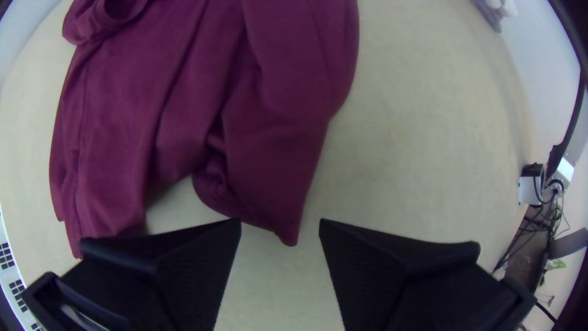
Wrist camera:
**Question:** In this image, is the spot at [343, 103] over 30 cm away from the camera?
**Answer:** nope

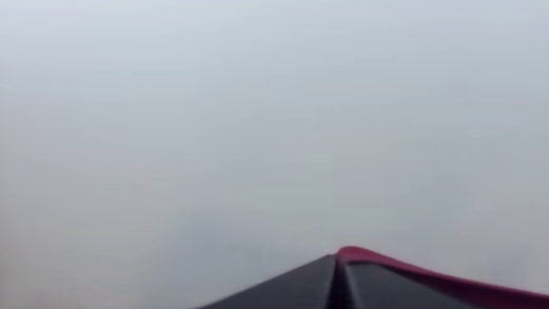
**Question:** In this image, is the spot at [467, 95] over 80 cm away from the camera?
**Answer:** nope

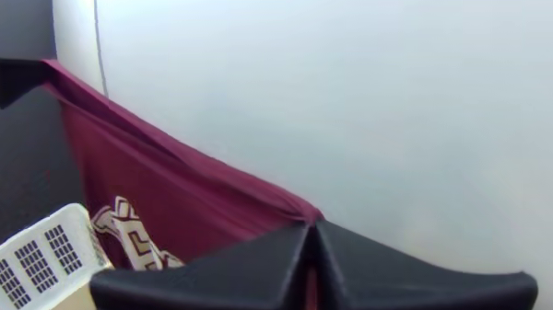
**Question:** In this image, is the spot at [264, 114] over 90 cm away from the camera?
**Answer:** nope

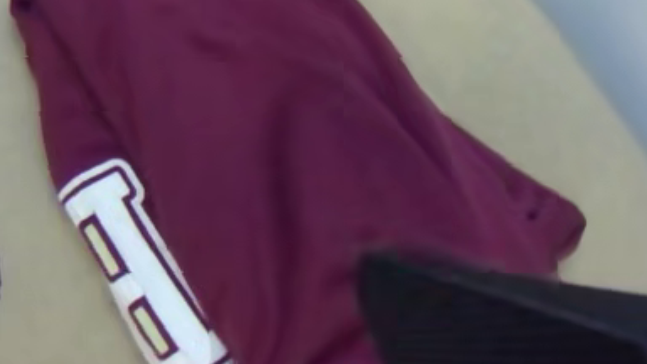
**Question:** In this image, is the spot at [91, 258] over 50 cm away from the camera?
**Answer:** nope

